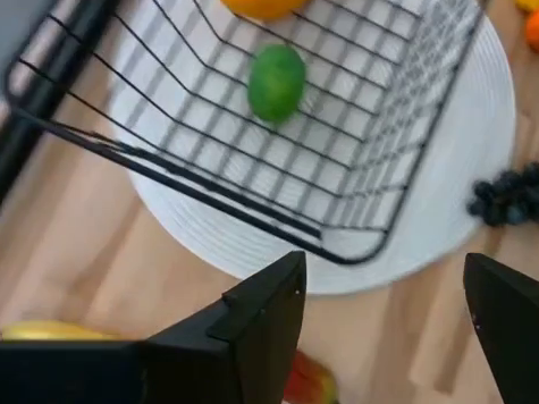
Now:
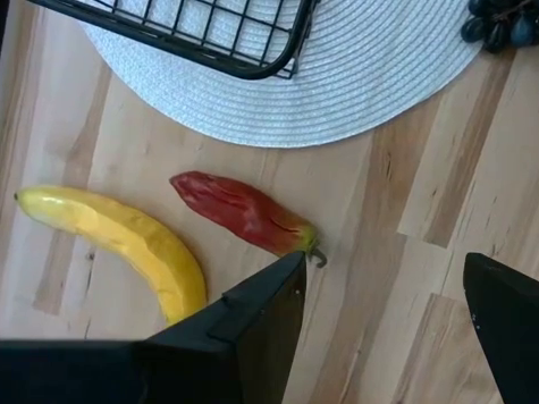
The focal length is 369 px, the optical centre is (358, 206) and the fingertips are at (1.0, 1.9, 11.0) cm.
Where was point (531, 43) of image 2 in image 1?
[520, 223]
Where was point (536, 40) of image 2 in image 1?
[524, 221]
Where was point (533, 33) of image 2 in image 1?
[523, 217]
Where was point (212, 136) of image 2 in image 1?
[237, 277]
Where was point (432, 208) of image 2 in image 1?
[440, 357]
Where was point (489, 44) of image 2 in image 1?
[489, 219]
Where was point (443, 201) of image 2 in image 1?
[449, 351]
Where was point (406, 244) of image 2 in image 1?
[417, 392]
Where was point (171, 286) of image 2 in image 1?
out of view
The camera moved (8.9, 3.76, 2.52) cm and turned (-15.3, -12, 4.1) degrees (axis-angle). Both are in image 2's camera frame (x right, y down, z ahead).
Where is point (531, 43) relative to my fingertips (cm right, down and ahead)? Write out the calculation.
Same point in image 1: (520, 223)
Lens distortion: small
With the camera's turn undone = (520, 223) rotated by (15.3, 12, -4.1) degrees = (628, 102)
Parallax in x = 628 - 531 = 97 px
Pixels from centre = 628 - 358 = 270 px
Depth = (focal length * move right - pixels from centre * move ahead) / parallax = (369 * 8.9 - 270 * 2.52) / 97 = (3284.1 - 680.4) / 97 = 2603.7 / 97 = 26.8 cm
Right of the camera ≈ 12.7 cm
Down from the camera ≈ -12.0 cm
Offset = (right, down, depth) - fingertips = (12.7, -12.0, 26.8) - (1.0, 1.9, 11.0) = (11.7, -13.9, 15.8) cm
If I closed now, would that point be between the fingertips? no
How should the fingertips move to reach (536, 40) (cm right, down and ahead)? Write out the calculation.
Same point in image 1: (524, 221)
Lens distortion: small
With the camera's turn undone = (524, 221) rotated by (15.3, 12, -4.1) degrees = (633, 99)
Parallax in x = 633 - 536 = 97 px
Pixels from centre = 633 - 358 = 275 px
Depth = (focal length * move right - pixels from centre * move ahead) / parallax = (369 * 8.9 - 275 * 2.52) / 97 = (3284.1 - 693) / 97 = 2591.1 / 97 = 26.7 cm
Right of the camera ≈ 13.0 cm
Down from the camera ≈ -12.2 cm
Offset = (right, down, depth) - fingertips = (13.0, -12.2, 26.7) - (1.0, 1.9, 11.0) = (12.0, -14.1, 15.7) cm
If I closed now, would that point be between the fingertips? no
